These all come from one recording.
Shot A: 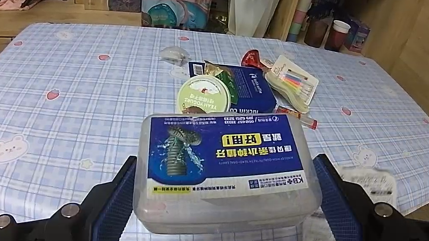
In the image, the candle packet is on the right.
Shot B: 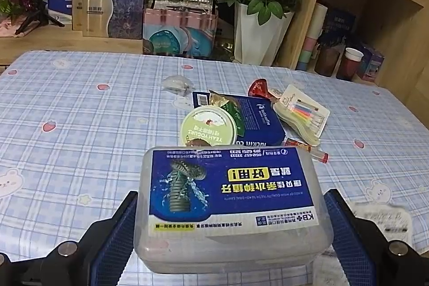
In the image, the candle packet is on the right.
